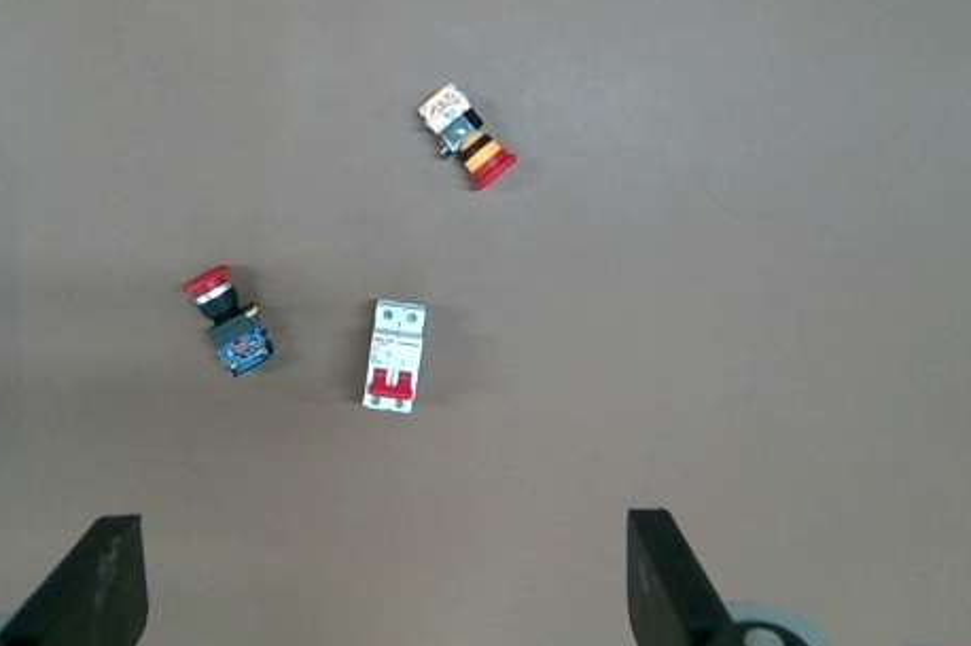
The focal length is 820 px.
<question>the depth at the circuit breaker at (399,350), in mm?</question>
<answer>around 571 millimetres</answer>
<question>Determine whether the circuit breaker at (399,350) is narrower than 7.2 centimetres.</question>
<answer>yes</answer>
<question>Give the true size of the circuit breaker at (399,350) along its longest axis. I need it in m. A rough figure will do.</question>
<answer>around 0.08 metres</answer>
